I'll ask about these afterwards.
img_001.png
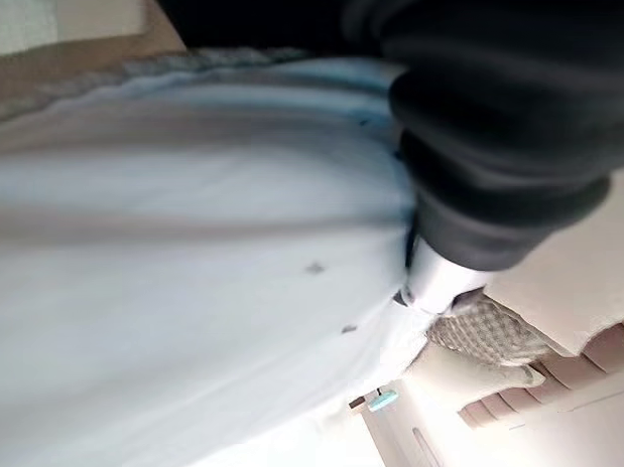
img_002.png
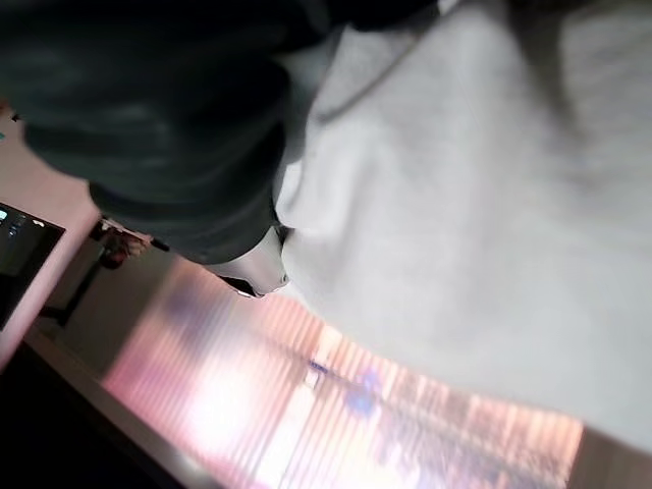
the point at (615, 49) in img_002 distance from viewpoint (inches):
2.4
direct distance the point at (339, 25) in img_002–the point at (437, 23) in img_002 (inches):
0.9
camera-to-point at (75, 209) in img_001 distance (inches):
5.8
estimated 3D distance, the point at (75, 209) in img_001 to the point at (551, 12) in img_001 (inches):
7.7
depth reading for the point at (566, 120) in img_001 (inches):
4.4
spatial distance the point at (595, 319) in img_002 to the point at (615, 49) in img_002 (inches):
2.1
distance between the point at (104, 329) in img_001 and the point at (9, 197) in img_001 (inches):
2.8
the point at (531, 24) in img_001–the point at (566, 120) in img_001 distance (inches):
1.4
